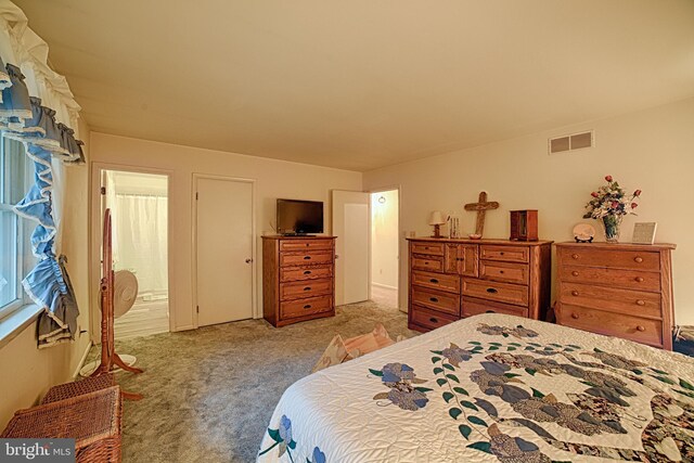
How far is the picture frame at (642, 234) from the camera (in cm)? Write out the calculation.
Edges: (632, 233), (655, 233)
Real span ≈ 19.4 cm
Span in pixels = 655 - 632 = 23 px
Focal length ≈ 290 px
Distance from the camera = focal length * real span / span in pixels = 290 * 19.4 / 23 = 244.6 cm
